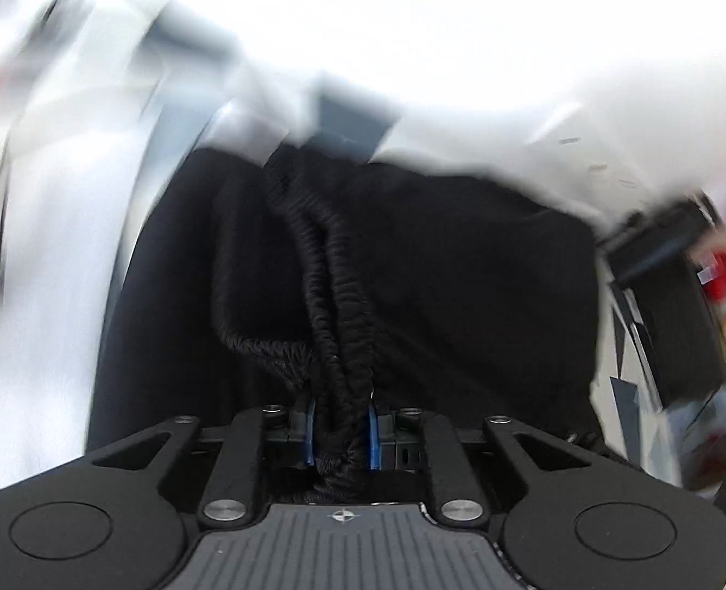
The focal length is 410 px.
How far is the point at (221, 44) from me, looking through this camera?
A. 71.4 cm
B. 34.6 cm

B

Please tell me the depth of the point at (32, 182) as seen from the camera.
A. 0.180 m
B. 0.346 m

A

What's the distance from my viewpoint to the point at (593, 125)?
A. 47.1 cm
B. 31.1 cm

A

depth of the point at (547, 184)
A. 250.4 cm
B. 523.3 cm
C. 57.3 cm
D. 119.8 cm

C

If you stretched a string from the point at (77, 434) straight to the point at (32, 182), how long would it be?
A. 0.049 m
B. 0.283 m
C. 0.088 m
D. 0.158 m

D

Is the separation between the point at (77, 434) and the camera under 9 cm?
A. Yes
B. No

B

